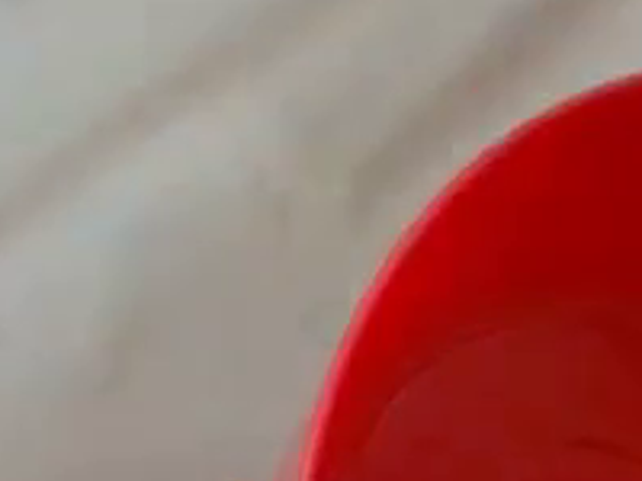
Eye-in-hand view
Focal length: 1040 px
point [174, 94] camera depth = 0.24 meters
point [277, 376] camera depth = 0.22 meters
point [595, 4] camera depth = 0.29 meters
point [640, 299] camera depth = 0.15 meters
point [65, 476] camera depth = 0.19 meters
